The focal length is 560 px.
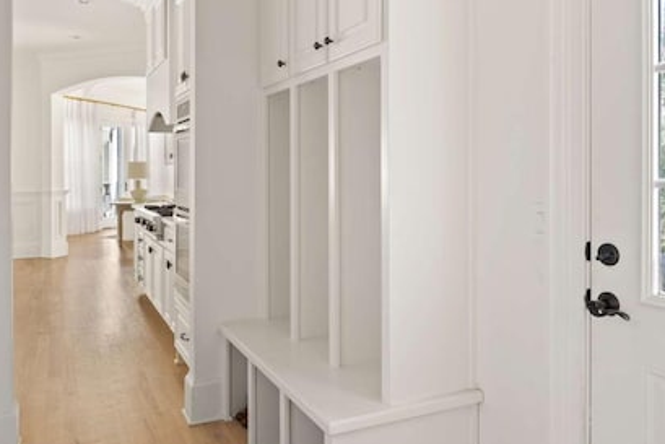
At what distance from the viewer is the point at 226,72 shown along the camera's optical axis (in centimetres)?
291

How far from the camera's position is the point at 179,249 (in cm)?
338

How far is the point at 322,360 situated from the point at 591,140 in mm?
1357

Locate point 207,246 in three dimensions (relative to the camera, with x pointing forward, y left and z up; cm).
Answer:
(292, 67, -13)

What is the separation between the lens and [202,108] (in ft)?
9.42

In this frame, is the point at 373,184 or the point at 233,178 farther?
the point at 233,178

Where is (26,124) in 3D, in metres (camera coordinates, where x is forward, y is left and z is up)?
(7.96, 4.55, 1.45)

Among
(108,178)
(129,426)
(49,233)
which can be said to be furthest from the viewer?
(108,178)

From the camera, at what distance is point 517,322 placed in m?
1.96

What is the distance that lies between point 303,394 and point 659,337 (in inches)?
45.3

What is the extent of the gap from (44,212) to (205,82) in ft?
21.8

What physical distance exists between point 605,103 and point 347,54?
0.92 meters

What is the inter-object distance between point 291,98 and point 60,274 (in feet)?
18.7

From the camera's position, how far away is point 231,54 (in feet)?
9.58

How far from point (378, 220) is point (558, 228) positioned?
80 centimetres

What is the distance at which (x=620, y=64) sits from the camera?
1623 millimetres

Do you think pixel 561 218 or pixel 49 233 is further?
pixel 49 233

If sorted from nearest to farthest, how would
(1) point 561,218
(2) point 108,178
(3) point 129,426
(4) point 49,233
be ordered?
(1) point 561,218
(3) point 129,426
(4) point 49,233
(2) point 108,178

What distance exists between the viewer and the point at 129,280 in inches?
266

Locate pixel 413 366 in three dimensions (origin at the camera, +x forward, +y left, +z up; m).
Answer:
(2.01, -0.28, -0.51)

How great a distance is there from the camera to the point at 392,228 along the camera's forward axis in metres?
1.96

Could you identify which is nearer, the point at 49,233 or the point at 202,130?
the point at 202,130

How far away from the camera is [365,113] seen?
235 centimetres
